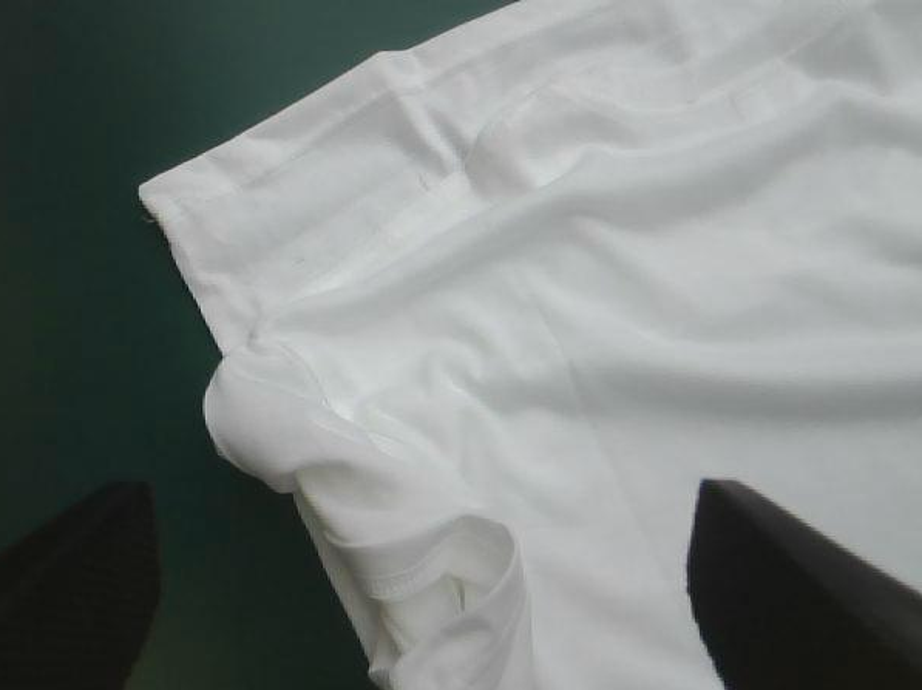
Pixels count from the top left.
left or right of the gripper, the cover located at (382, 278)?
left
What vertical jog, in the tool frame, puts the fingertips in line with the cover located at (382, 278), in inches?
1.0 down
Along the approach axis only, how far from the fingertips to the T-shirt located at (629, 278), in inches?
8.6
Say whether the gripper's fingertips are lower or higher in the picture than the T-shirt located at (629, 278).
lower
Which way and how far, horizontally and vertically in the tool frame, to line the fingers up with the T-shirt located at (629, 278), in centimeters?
9.1 to the right; 2.4 down
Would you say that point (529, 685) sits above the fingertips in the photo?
no
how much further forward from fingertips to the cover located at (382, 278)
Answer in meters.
0.221
